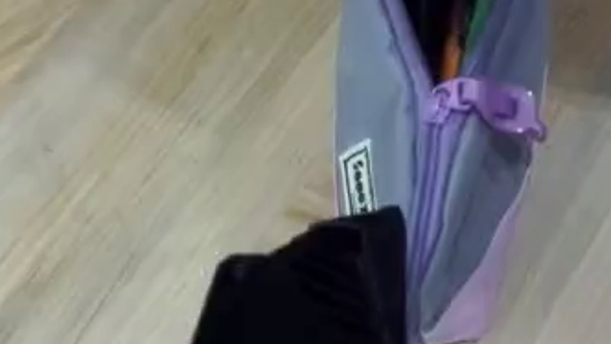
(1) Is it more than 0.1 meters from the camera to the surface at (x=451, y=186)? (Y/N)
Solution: Y
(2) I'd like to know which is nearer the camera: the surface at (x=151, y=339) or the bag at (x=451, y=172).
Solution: The bag at (x=451, y=172) is closer.
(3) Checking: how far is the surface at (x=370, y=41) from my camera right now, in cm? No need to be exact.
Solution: Roughly 27 centimeters from the viewpoint.
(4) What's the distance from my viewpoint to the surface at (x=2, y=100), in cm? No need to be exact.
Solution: 40 centimeters, roughly.
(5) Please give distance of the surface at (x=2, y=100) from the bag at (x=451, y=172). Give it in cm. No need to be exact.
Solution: About 28 centimeters, straight-line.
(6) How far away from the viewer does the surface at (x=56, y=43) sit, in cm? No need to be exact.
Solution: Maybe 41 centimeters.
